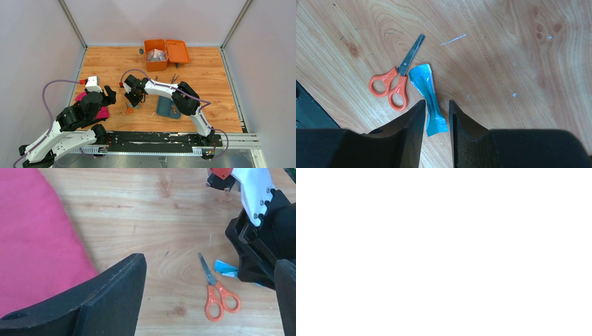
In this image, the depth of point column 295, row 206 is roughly 260 millimetres.
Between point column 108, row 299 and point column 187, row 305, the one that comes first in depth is point column 108, row 299.
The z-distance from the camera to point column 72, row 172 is 417 millimetres.
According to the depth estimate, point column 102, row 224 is 404 millimetres from the camera.
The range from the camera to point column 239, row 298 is 388 millimetres.
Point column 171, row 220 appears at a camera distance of 408 millimetres.
